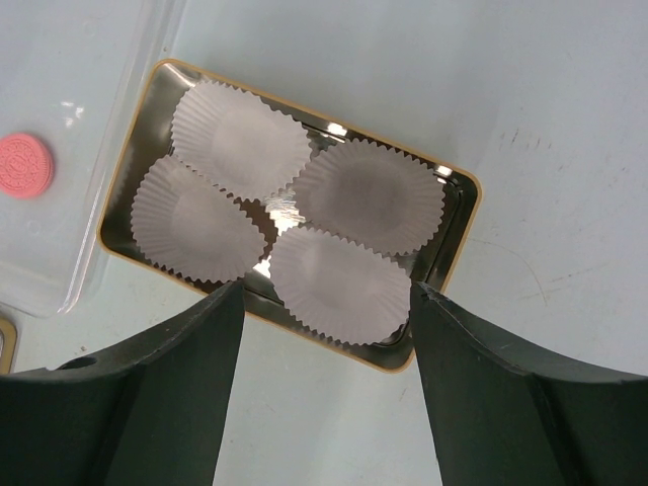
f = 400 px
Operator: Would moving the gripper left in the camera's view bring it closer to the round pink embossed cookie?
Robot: yes
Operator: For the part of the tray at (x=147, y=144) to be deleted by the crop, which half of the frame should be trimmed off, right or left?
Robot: left
